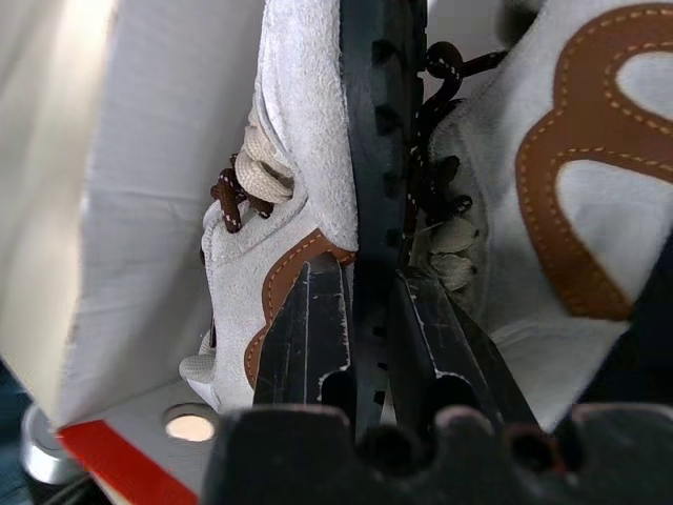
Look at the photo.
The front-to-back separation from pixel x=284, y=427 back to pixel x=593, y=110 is 1.3 inches.
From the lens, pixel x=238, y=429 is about 2.1 inches away.
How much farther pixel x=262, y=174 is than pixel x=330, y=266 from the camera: 0.9 inches.
